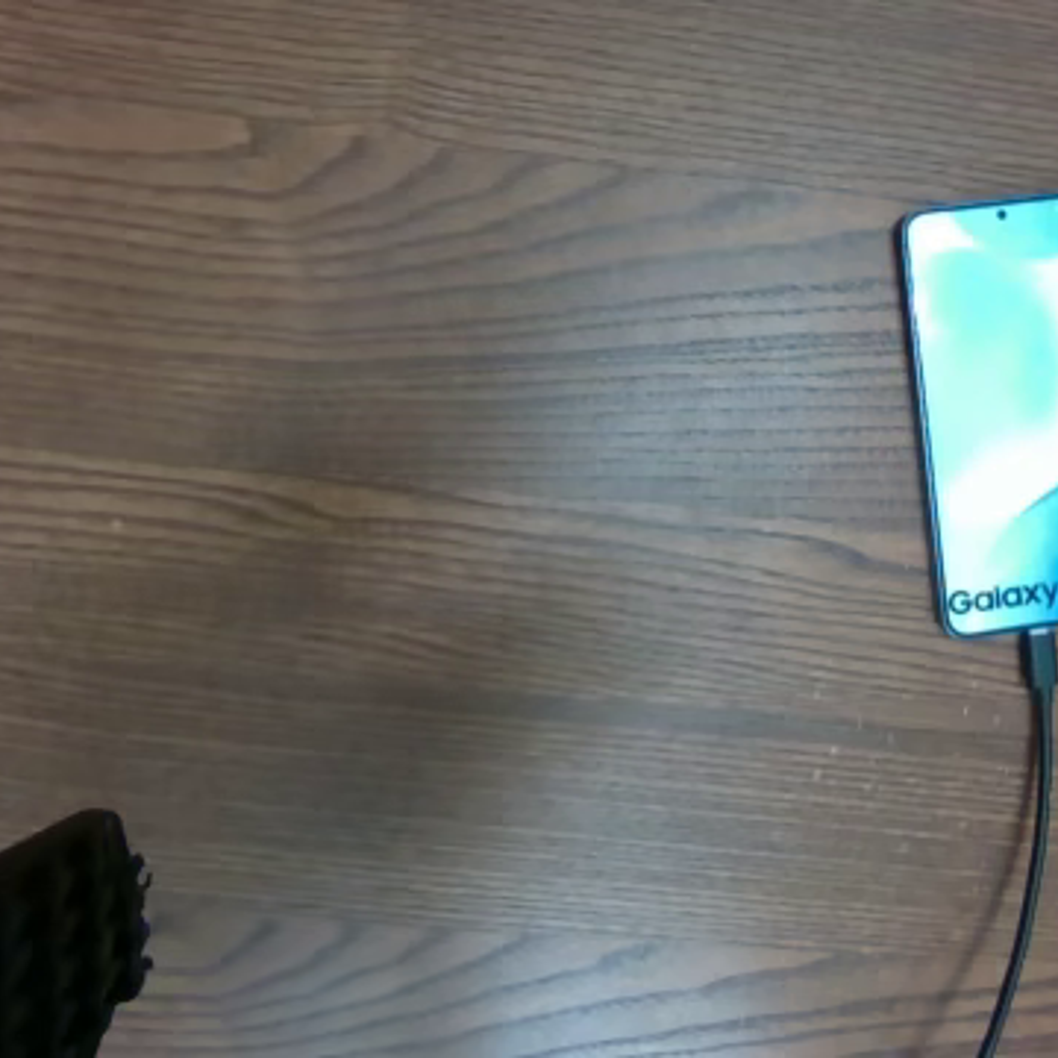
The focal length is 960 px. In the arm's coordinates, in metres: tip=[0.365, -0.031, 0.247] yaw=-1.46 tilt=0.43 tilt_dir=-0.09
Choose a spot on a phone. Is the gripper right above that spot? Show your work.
Phone: at (1021, 424)
Where the gripper would land: (530, 596)
Gap right in the picture ≈ 0.178 m
Gap up in the picture ≈ 0.065 m
Picture right, in the arm's axes = (cos(yaw), sin(yaw)) = (cos(-1.46), sin(-1.46)) = (0.111, -0.994)
Picture up, in the arm's axes = (-sin(yaw), cos(yaw)) = (0.994, 0.111)
Move = gap right * picture right + gap up * picture up = 0.178 * (0.111, -0.994) + 0.065 * (0.994, 0.111) = (0.084, -0.170) m
Goal = tip + move = (0.365, -0.031) + (0.084, -0.170) = (0.449, -0.201) m
Distance to move = sqrt(0.084^2 + (-0.170)^2) = 0.190 m
Lined up (within 0.02 m)? 0.190 >= 0.02, so no
